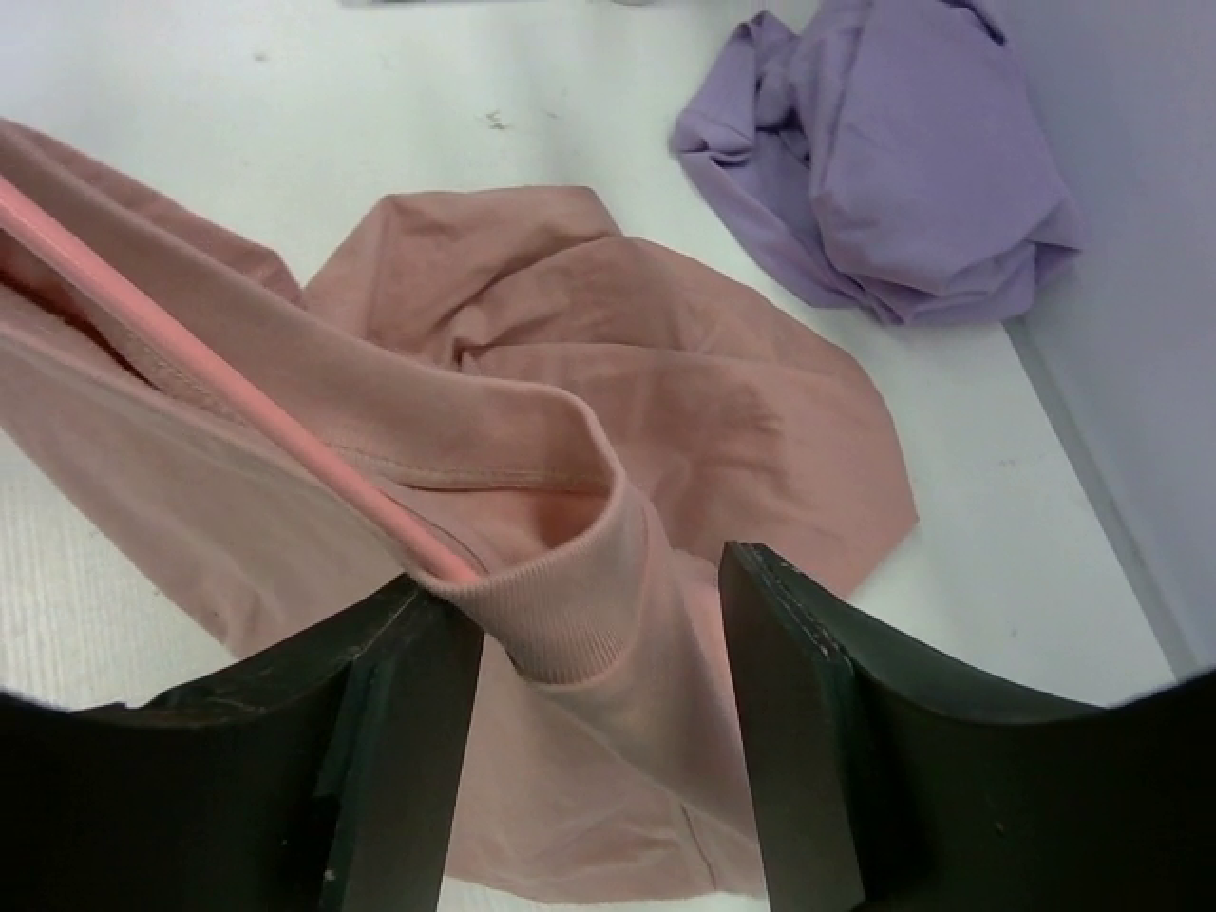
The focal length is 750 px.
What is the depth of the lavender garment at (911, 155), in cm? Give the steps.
True size ~ 17.6 cm
Edge pixels: (729, 227), (1030, 109)
Size in the image = sqrt((1030 - 729)**2 + (227 - 109)**2) = 323 px
Distance = focal length * true size / size in the image = 750 * 17.6 / 323 = 40.9 cm
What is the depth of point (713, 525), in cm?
36.5
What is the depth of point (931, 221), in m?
0.40
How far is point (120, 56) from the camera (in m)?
0.41
